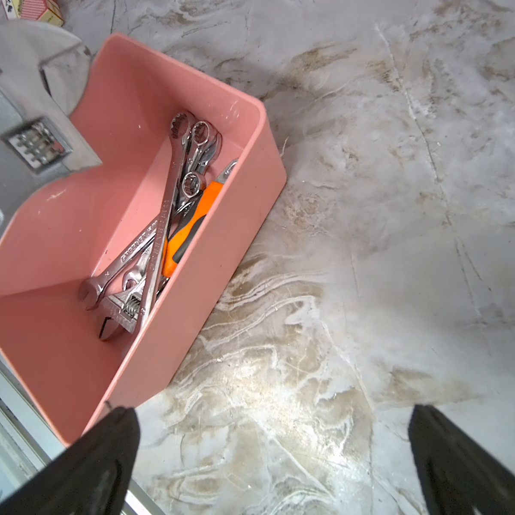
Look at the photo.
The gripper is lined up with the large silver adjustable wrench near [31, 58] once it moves 125 millimetres to the left and 106 millimetres up.
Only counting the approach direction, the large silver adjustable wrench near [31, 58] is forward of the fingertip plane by 108 millimetres.
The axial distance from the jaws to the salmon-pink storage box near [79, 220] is 185 millimetres.
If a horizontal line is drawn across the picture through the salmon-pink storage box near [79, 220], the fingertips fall below it.
